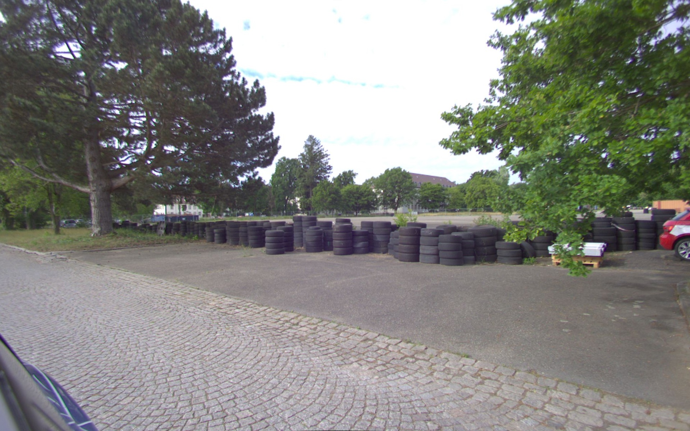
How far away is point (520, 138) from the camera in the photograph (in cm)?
553

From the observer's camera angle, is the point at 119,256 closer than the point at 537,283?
No

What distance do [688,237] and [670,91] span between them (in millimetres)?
7888

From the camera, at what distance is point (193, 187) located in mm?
24886

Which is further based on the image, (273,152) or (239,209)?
(239,209)

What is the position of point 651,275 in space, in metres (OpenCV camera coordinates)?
(6.61, 1.27, 7.60)

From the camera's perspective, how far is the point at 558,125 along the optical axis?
14.0 feet

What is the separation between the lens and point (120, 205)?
2708 cm

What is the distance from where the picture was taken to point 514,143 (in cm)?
592

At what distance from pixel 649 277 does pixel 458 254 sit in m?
3.89

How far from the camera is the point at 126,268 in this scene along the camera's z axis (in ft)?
34.6

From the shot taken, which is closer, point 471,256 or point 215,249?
point 471,256

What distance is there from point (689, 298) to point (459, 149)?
13.9 feet

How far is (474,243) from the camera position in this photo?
10.1m

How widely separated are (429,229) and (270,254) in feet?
18.4

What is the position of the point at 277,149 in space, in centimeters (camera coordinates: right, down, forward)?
(-386, -389, 2223)

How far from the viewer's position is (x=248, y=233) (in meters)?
17.1

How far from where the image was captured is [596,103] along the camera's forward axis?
13.9 feet

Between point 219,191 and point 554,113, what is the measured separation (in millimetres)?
20782

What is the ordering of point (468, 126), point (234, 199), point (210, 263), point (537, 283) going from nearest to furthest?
point (468, 126) → point (537, 283) → point (210, 263) → point (234, 199)

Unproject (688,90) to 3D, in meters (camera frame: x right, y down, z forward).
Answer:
(3.96, -1.37, 4.08)

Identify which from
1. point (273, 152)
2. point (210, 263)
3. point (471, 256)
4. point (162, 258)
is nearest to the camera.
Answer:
point (471, 256)

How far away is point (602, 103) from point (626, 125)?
518 millimetres
